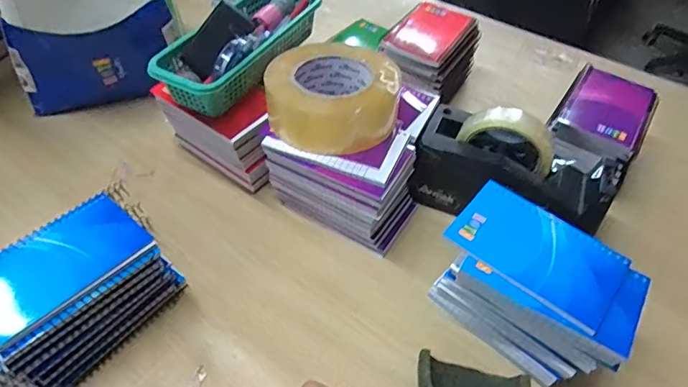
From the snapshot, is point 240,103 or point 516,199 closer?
point 516,199

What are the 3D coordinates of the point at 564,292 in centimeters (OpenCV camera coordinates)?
(17.0, 7.6, 36.5)

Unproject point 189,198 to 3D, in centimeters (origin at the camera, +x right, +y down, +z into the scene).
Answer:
(-18.4, 0.6, 56.4)

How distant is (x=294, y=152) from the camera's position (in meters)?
0.466

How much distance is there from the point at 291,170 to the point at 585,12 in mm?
2152

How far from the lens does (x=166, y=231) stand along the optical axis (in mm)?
523

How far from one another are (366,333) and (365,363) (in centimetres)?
2.9

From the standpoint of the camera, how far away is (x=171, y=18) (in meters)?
0.624

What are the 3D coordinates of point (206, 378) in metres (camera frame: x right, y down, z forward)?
(-0.120, 0.161, 0.414)

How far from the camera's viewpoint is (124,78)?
0.635 metres

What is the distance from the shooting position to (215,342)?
438 mm

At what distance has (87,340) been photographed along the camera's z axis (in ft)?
1.293

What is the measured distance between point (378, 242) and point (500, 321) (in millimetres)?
144

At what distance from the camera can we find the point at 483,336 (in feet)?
1.452

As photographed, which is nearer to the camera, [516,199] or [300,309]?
[516,199]

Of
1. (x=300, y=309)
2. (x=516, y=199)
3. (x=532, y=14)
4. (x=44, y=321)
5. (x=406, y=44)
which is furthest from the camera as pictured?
(x=532, y=14)

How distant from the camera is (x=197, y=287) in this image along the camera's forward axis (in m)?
0.480

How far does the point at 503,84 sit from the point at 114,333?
61.2 centimetres

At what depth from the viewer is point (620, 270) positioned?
1.248 feet

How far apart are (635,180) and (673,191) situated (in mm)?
46

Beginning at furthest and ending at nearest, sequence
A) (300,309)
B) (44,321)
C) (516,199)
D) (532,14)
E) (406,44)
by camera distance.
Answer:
(532,14)
(406,44)
(300,309)
(516,199)
(44,321)

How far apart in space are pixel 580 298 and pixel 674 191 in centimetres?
32.6

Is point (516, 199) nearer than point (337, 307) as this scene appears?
Yes
